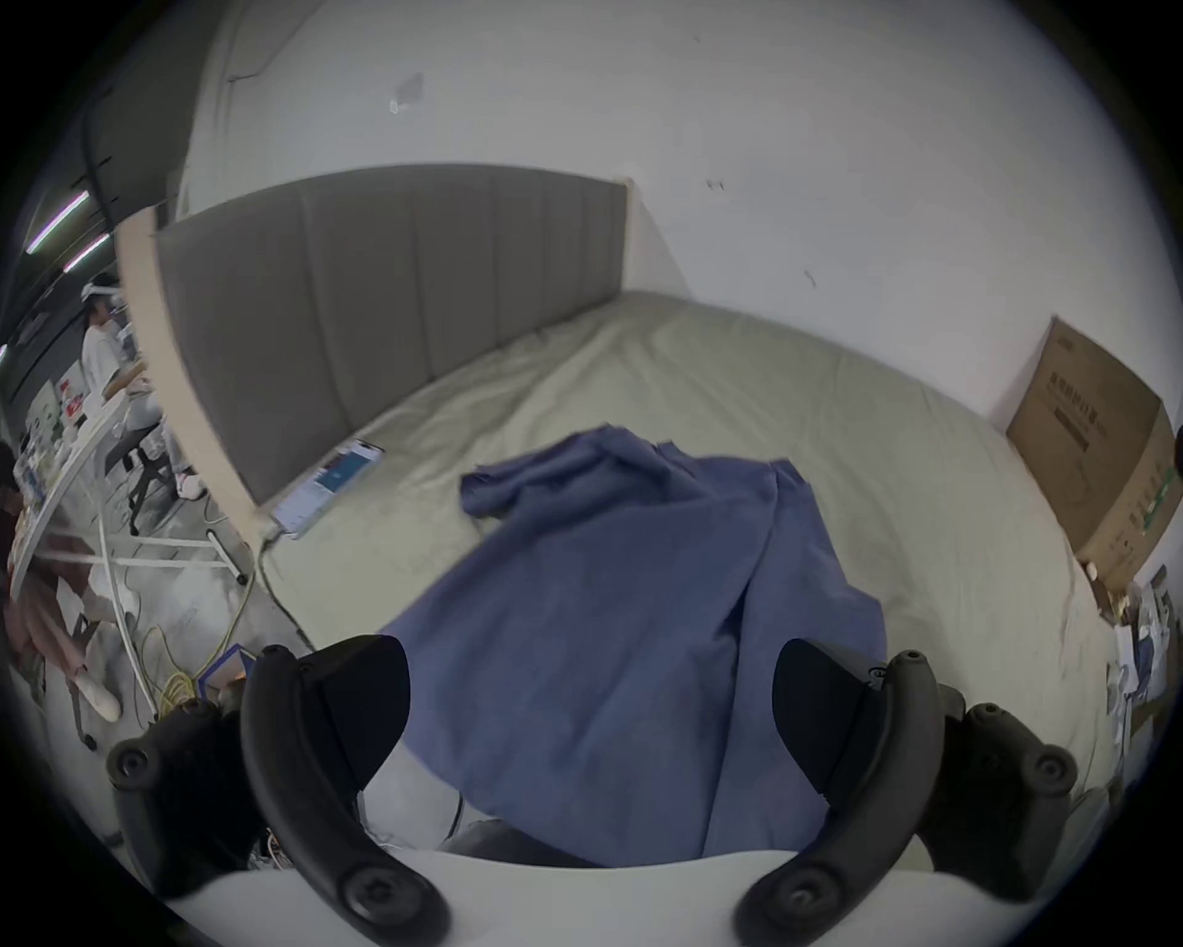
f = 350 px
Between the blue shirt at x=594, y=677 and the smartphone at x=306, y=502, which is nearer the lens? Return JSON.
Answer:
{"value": "blue shirt"}
